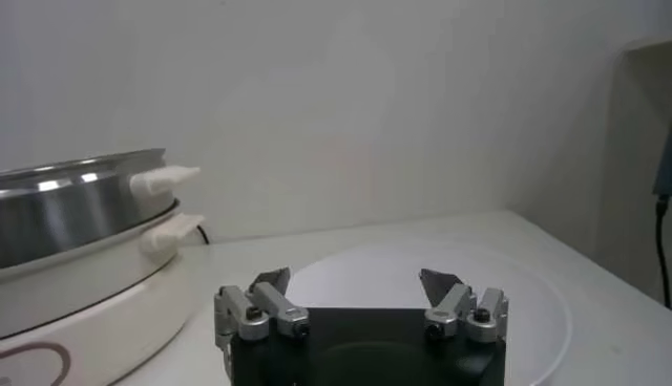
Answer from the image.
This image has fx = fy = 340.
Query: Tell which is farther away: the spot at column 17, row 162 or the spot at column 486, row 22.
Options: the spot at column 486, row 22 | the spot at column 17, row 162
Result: the spot at column 17, row 162
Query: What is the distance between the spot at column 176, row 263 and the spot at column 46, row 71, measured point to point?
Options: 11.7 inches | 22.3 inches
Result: 22.3 inches
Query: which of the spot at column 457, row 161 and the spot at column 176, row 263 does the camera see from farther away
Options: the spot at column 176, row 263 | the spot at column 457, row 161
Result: the spot at column 457, row 161
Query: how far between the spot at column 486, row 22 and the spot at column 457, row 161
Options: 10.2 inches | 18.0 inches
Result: 10.2 inches
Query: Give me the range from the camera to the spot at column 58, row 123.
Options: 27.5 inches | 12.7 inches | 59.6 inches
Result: 27.5 inches
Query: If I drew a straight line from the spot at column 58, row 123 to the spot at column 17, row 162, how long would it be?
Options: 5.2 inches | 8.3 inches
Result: 5.2 inches
